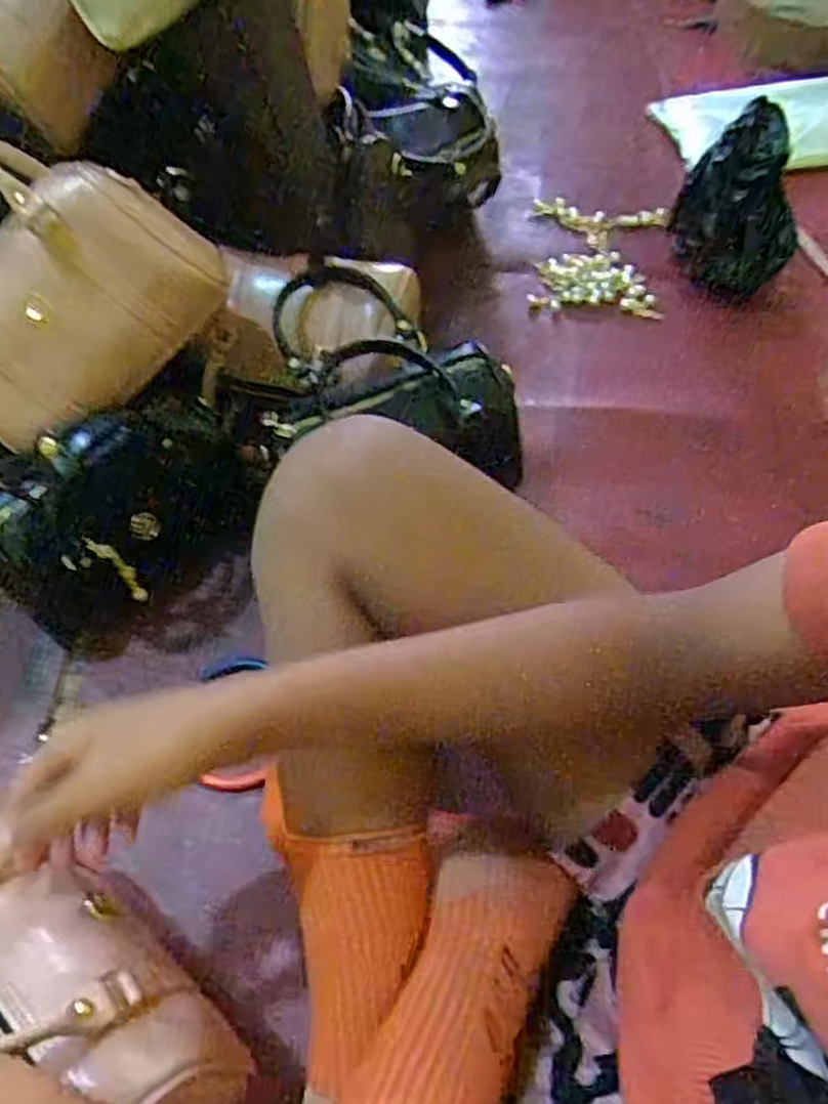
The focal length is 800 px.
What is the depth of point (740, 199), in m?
0.855
